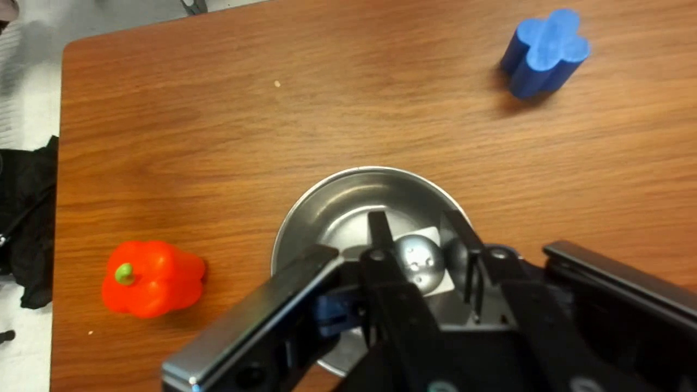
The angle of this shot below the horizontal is 78°.
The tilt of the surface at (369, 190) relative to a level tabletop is 69°.
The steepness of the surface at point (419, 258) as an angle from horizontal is 21°.
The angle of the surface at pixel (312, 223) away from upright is 18°.
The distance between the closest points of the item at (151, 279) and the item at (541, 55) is 24 cm.
